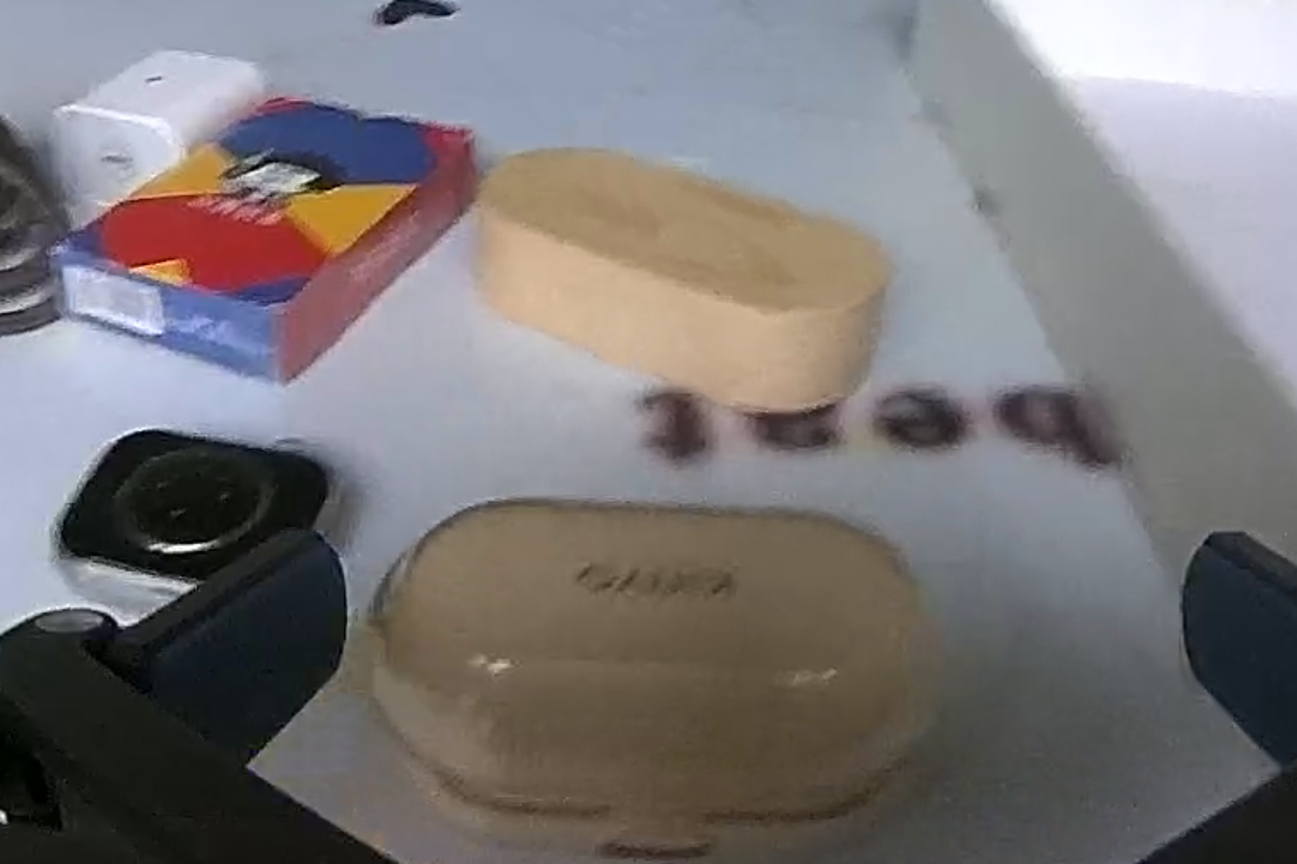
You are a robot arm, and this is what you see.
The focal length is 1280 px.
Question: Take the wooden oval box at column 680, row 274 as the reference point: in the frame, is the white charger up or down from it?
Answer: up

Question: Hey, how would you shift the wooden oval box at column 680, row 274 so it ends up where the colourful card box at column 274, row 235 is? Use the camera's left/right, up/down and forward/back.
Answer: 0.086 m to the left, 0.008 m up, 0.005 m forward

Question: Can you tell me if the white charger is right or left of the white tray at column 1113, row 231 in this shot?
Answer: left

